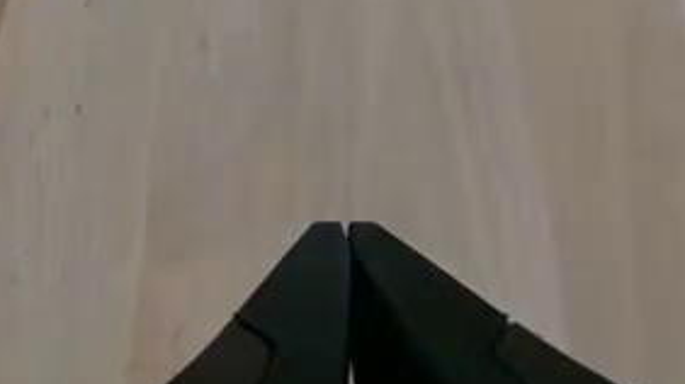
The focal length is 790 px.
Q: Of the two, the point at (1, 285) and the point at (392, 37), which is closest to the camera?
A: the point at (1, 285)
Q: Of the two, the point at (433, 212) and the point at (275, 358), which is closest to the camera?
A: the point at (275, 358)
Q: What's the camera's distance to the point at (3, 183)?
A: 180 millimetres
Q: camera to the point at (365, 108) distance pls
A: 200 millimetres
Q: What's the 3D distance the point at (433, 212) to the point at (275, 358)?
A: 124 millimetres
